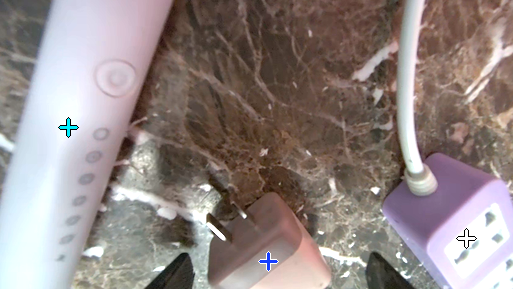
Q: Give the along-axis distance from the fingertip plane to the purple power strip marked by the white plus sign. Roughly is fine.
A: about 1 centimeter
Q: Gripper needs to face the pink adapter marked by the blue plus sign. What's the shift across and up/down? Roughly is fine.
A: left by 0 centimeters, up by 1 centimeter
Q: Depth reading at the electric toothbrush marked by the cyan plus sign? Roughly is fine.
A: about 6 centimeters
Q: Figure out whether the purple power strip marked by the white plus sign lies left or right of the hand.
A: right
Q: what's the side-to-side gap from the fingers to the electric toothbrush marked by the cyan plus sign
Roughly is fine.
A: left by 6 centimeters
